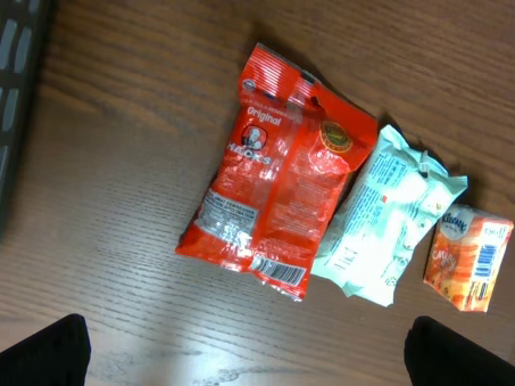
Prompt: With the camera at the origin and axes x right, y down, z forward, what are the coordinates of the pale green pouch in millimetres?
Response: [114, 21, 286]

